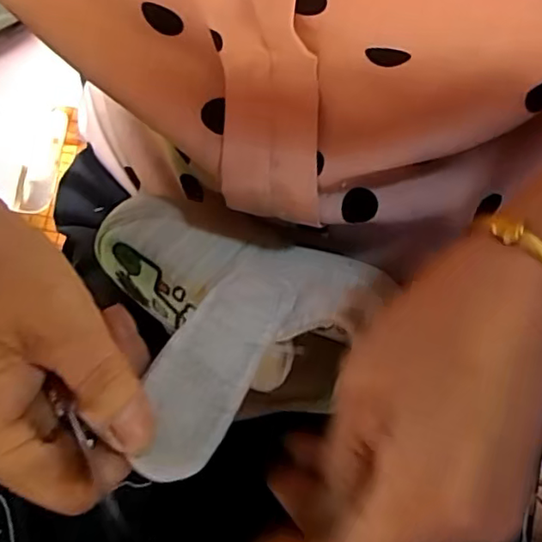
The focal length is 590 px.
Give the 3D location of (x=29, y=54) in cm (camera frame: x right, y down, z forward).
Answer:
(-19.3, -17.3, 46.9)

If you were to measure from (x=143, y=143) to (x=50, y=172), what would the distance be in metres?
0.172

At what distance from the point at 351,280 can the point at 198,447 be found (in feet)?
0.338

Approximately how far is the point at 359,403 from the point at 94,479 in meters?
0.087

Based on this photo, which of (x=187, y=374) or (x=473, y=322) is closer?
(x=473, y=322)

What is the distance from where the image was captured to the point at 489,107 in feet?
0.741

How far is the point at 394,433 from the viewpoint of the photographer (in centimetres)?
17.4

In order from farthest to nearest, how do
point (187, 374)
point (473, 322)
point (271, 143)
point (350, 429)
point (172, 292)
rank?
point (172, 292), point (271, 143), point (187, 374), point (350, 429), point (473, 322)

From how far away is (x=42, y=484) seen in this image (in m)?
0.189

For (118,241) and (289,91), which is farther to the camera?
(118,241)

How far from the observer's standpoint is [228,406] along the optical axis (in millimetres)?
214

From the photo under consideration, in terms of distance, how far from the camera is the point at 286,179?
0.237 meters

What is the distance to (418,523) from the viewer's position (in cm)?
16.3

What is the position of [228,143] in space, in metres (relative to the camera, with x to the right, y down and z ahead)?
(-0.017, -0.052, 0.238)

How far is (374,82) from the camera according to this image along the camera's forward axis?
0.749ft

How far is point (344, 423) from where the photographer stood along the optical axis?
0.198 metres

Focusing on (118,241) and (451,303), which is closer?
(451,303)

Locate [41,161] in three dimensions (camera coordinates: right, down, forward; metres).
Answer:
(-0.177, -0.085, 0.463)

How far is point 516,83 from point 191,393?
168 millimetres

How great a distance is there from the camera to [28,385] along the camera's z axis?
0.626ft

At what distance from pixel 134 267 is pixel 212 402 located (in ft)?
0.293

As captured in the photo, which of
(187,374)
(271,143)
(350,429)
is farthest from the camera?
(271,143)
